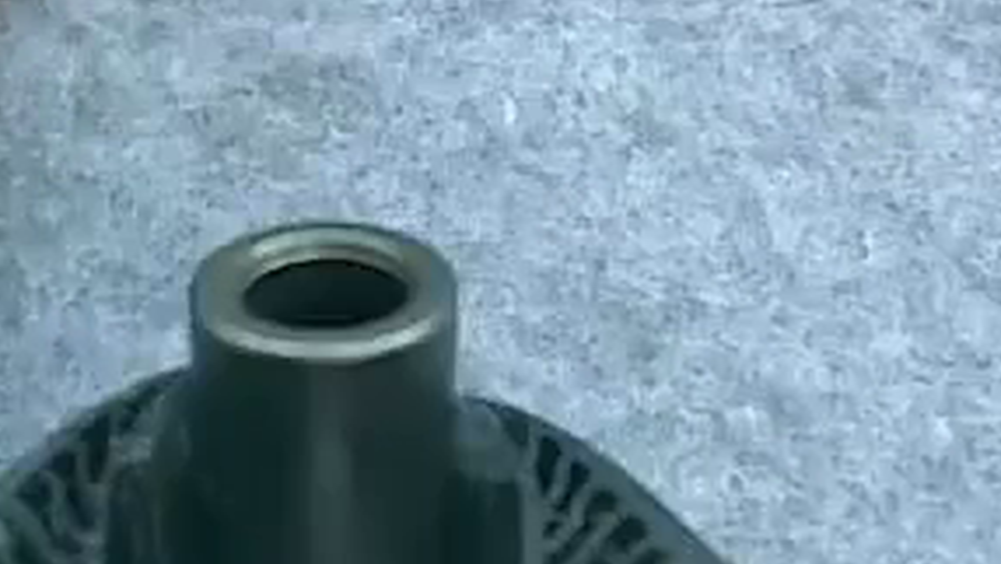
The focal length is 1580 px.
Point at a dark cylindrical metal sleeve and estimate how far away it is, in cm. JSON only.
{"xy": [320, 394], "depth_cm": 10.7}
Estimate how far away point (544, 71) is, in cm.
19.6
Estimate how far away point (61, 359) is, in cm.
18.7
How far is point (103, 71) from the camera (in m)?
0.200
